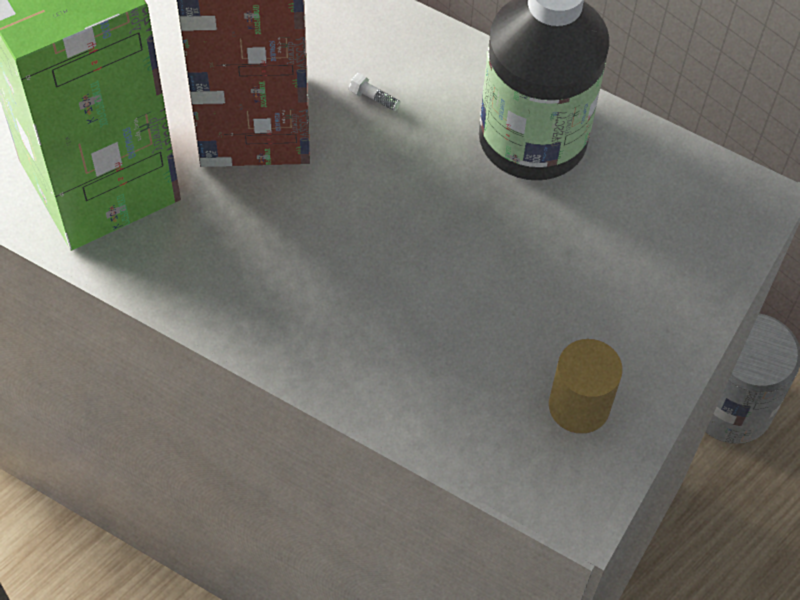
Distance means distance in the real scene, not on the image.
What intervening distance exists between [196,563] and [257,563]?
0.109 metres

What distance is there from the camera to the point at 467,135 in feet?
3.322

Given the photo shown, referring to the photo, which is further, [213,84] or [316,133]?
[316,133]

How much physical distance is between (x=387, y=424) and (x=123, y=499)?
0.413 meters

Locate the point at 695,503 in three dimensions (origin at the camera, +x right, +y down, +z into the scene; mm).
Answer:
(253, 174, 1394)

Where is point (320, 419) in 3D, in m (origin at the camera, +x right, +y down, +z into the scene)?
(-0.045, 0.067, 0.915)

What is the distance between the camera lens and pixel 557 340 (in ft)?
3.095

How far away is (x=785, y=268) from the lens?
1.768 metres

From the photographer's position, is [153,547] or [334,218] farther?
[153,547]

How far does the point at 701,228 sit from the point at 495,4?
0.929m

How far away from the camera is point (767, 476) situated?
4.620ft

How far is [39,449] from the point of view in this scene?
127.8cm

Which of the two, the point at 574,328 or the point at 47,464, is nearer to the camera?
the point at 574,328

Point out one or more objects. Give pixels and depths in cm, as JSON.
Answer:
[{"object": "can", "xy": [757, 383], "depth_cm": 132.9}, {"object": "bolt", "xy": [372, 92], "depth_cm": 101.5}]

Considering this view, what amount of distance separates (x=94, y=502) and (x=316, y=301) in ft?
1.458

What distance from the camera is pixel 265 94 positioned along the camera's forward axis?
93.4 cm

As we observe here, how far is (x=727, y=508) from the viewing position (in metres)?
1.393

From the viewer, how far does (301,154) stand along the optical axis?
0.989 metres
